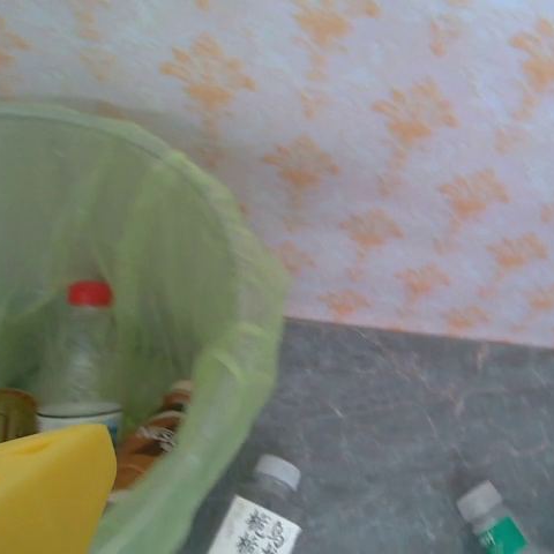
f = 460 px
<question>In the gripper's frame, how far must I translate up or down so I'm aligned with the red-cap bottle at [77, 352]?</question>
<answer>down by 14.2 centimeters</answer>
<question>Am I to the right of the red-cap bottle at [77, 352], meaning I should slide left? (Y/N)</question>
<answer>Y</answer>
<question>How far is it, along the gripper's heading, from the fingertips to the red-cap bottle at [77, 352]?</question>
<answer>~23.0 centimeters</answer>
